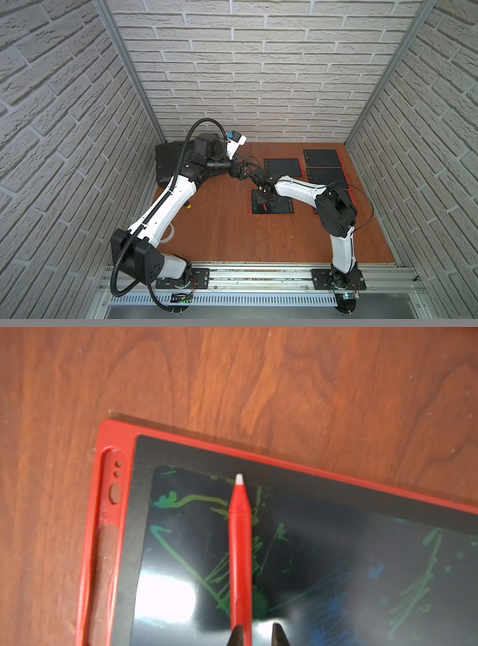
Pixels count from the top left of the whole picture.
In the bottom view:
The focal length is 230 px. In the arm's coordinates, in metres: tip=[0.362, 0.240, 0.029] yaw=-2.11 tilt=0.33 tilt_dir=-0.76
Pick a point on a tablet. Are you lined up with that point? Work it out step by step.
Tablet: pixel (130, 555)
Going straight down, the gripper lands at: (260, 622)
Offset right in the image ~ -0.057 m
Offset up in the image ~ 0.030 m
Image right, in the arm's axes = (cos(yaw), sin(yaw)) = (cos(-2.11), sin(-2.11)) = (-0.513, -0.858)
Image up, in the arm's axes = (-sin(yaw), cos(yaw)) = (0.858, -0.513)
Move = offset right * image right + offset up * image up = -0.057 * (-0.513, -0.858) + 0.030 * (0.858, -0.513) = (0.055, 0.034) m
Goal = tip + move = (0.362, 0.240) + (0.055, 0.034) = (0.417, 0.274) m
Distance to move = sqrt(0.055**2 + 0.034**2) = 0.065 m
Lined up (within 0.02 m)? 0.065 >= 0.02, so no
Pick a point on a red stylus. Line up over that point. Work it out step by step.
Red stylus: pixel (240, 555)
Going straight down, the gripper lands at: (260, 622)
Offset right in the image ~ -0.009 m
Offset up in the image ~ 0.033 m
Image right, in the arm's axes = (cos(yaw), sin(yaw)) = (cos(-2.11), sin(-2.11)) = (-0.513, -0.858)
Image up, in the arm's axes = (-sin(yaw), cos(yaw)) = (0.858, -0.513)
Move = offset right * image right + offset up * image up = -0.009 * (-0.513, -0.858) + 0.033 * (0.858, -0.513) = (0.033, -0.009) m
Goal = tip + move = (0.362, 0.240) + (0.033, -0.009) = (0.395, 0.231) m
Distance to move = sqrt(0.033**2 + (-0.009)**2) = 0.034 m
Lined up already (within 0.02 m)? 0.034 >= 0.02, so no
